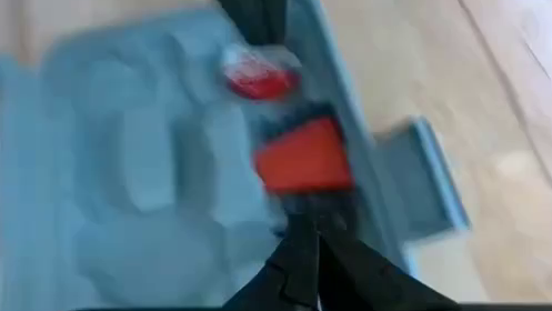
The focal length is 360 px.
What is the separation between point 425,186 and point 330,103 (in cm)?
5.1

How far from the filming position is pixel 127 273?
134 mm

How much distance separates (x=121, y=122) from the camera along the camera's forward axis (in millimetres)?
154

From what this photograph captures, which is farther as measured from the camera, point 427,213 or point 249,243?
point 249,243

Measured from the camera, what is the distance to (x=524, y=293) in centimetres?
13.4

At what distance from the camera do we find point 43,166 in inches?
5.71

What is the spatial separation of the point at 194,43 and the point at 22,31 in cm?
10.2

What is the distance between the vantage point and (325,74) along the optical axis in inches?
5.71

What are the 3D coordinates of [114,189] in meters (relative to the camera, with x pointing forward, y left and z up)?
(0.144, 0.064, -0.014)

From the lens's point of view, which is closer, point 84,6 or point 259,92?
point 259,92

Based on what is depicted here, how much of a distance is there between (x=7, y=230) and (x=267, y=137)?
0.332ft

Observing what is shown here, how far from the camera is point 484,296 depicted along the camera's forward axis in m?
0.134

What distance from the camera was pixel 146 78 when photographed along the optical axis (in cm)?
16.4

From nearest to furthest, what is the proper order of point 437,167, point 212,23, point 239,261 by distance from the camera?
1. point 437,167
2. point 239,261
3. point 212,23

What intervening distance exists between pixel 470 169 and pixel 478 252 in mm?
35

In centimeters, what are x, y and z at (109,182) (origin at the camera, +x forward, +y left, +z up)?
(14.5, 6.6, -1.1)

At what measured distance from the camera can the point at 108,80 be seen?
164mm

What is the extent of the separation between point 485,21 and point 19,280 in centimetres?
23.2

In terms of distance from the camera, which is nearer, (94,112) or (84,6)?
(94,112)

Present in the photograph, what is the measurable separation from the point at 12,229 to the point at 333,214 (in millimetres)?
118

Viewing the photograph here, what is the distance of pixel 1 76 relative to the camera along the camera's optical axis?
0.157 meters

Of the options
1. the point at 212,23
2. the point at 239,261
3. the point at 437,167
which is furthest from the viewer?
the point at 212,23

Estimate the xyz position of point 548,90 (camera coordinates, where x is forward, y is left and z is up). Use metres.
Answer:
(0.164, -0.126, 0.030)
